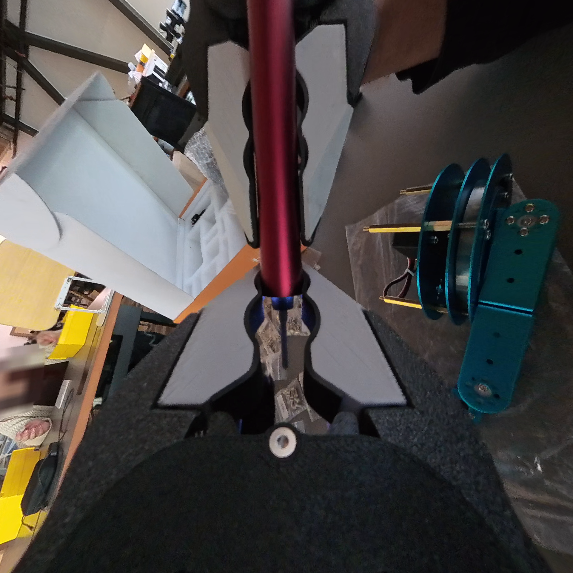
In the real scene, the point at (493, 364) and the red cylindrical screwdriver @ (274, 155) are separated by 17.2 cm, point to point.
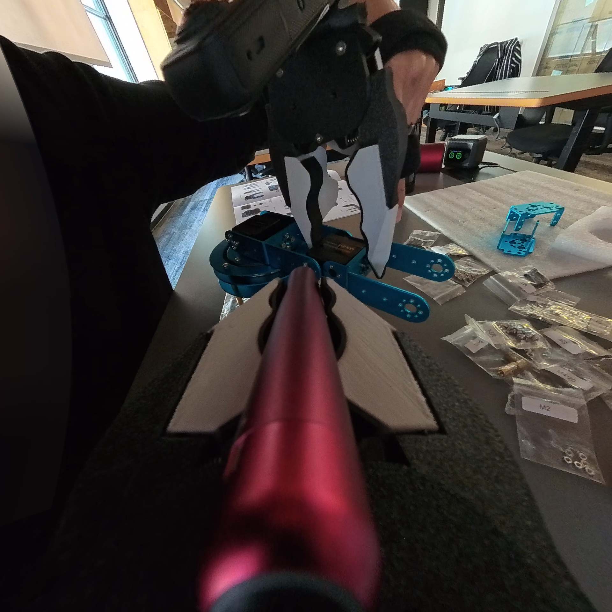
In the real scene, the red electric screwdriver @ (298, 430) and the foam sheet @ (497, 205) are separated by 54.2 cm, point to point.
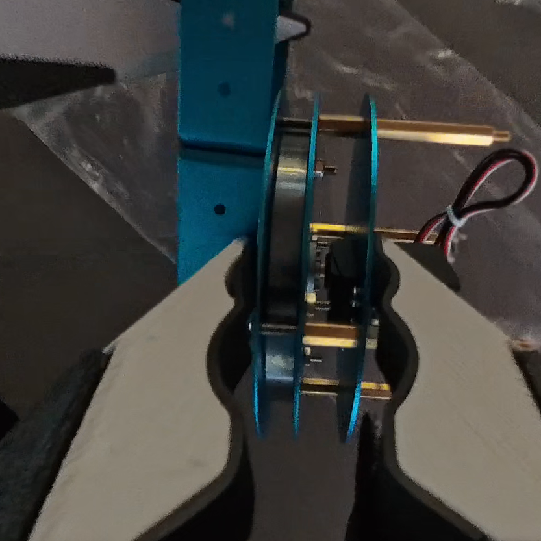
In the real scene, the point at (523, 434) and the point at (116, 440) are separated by 6.0 cm, point to point.
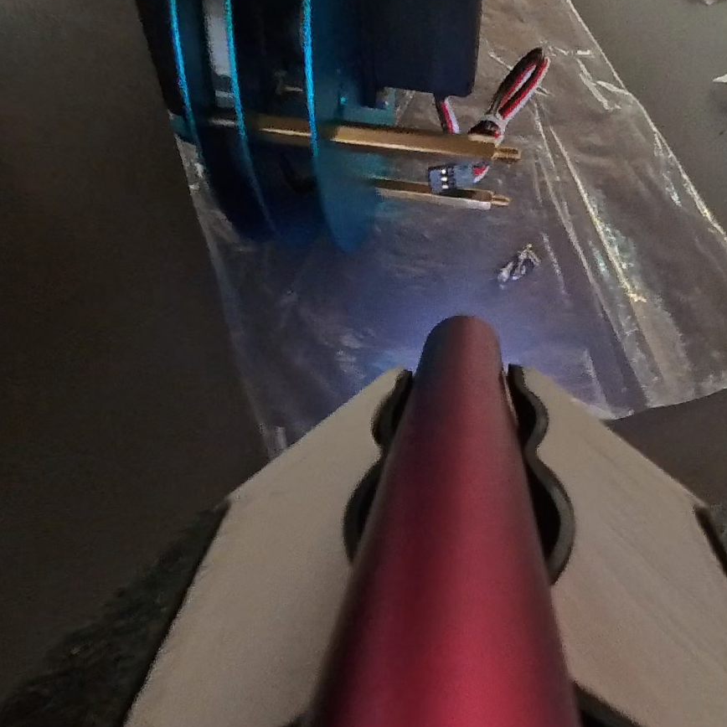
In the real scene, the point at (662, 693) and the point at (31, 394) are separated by 20.6 cm, point to point.
